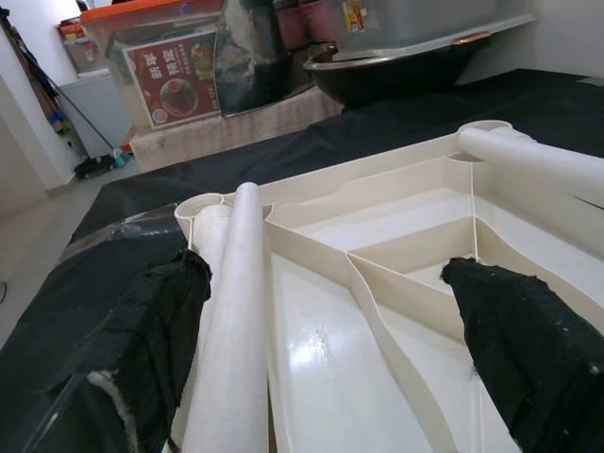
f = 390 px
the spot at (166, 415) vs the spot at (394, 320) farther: The spot at (394, 320)
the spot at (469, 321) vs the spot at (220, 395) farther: The spot at (220, 395)
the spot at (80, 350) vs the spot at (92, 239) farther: The spot at (92, 239)
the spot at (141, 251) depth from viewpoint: 410 mm
